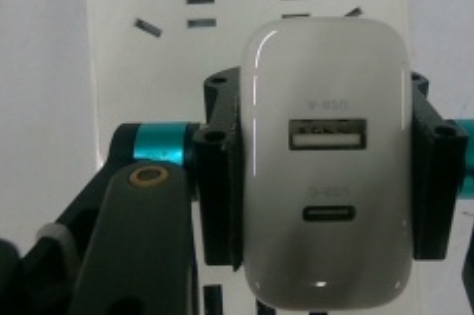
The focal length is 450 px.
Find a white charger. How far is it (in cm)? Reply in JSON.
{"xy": [326, 97], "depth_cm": 8.7}
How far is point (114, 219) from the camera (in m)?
0.065
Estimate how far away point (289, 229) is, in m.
0.087
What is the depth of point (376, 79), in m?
0.087
